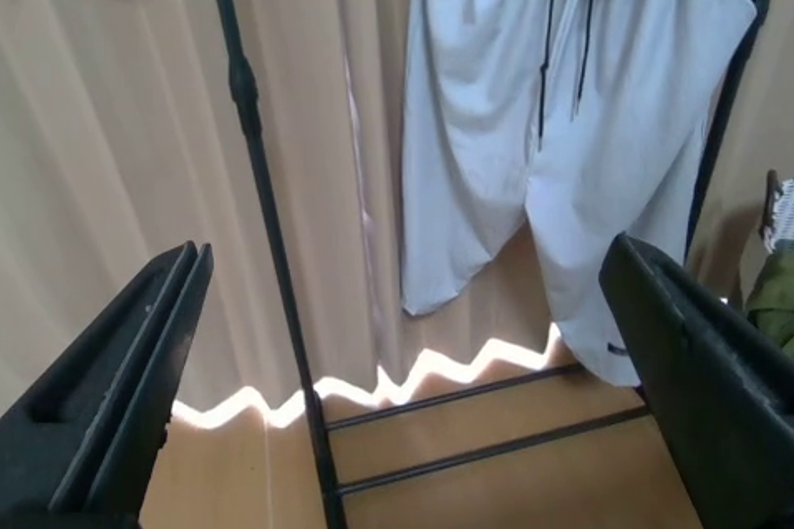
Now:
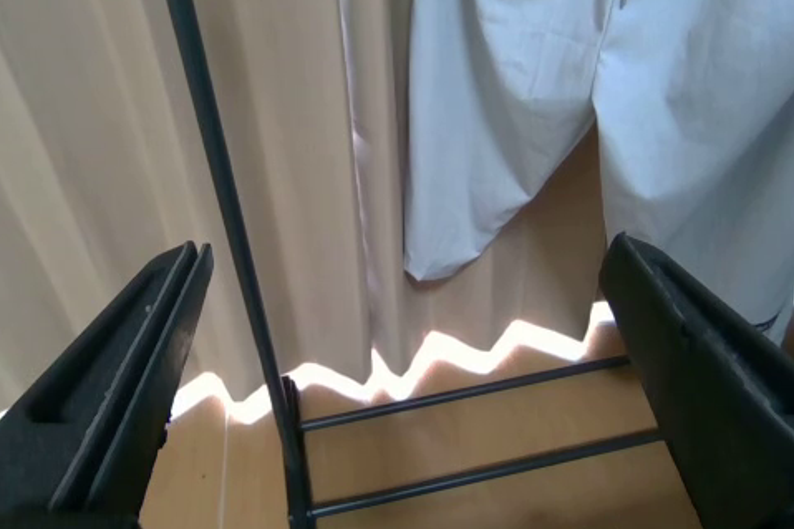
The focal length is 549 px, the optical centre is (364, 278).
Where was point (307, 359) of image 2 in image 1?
[327, 374]
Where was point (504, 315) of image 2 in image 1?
[481, 336]
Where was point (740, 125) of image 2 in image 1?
[616, 225]
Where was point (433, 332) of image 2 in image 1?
[425, 350]
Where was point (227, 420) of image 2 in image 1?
[266, 425]
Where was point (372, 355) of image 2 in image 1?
[378, 370]
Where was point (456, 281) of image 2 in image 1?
[442, 312]
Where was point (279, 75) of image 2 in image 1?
[310, 176]
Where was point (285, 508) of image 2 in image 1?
[319, 488]
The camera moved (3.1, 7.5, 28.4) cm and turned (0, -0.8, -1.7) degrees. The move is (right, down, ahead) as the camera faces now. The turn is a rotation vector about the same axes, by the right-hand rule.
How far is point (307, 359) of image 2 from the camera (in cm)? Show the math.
In image 1: (327, 374)
Lens distortion: small
Corrected for the turn = (327, 374) rotated by (0, 0.8, 1.7) degrees = (332, 373)
Shift in x = 332 − 307 = 25 px
Pixels from centre = 332 − 364 = -32 px
Depth = (focal length × move right − pixels from centre × move ahead) / shift = (549 × 3.1 − (-32) × 28.4) / 25 = (1701.9 − (-908.8)) / 25 = 2610.7 / 25 = 104.4 cm
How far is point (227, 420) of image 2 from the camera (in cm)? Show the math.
In image 1: (266, 425)
Lens distortion: small
Corrected for the turn = (266, 425) rotated by (0, 0.8, 1.7) degrees = (270, 422)
Shift in x = 270 − 227 = 43 px
Pixels from centre = 270 − 364 = -94 px
Depth = (focal length × move right − pixels from centre × move ahead) / shift = (549 × 3.1 − (-94) × 28.4) / 43 = (1701.9 − (-2669.6)) / 43 = 4371.5 / 43 = 101.7 cm
